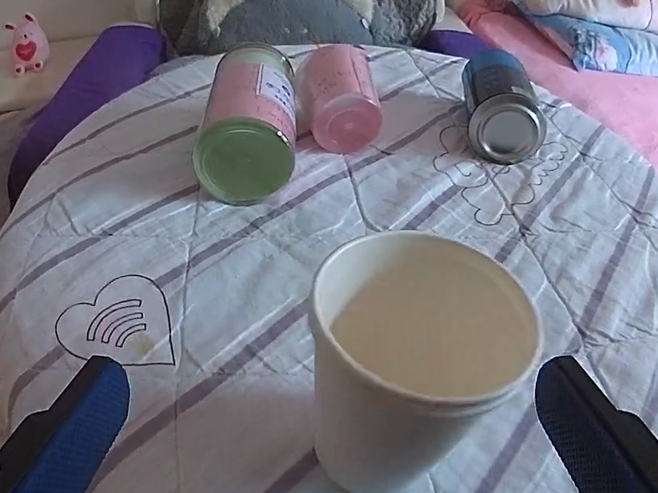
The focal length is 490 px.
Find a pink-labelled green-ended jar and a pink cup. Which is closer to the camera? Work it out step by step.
Pink-labelled green-ended jar: pixel (249, 137), depth ~ 29.4 cm
Pink cup: pixel (344, 90), depth ~ 35.2 cm
Comparison: 29.4 < 35.2
Closer to the camera: pink-labelled green-ended jar
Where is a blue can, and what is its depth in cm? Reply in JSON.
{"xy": [502, 109], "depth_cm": 35.6}
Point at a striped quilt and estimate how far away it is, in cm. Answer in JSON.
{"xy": [620, 204], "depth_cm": 34.9}
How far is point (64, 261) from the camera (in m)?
0.27
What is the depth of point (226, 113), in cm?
29.3
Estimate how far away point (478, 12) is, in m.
1.23
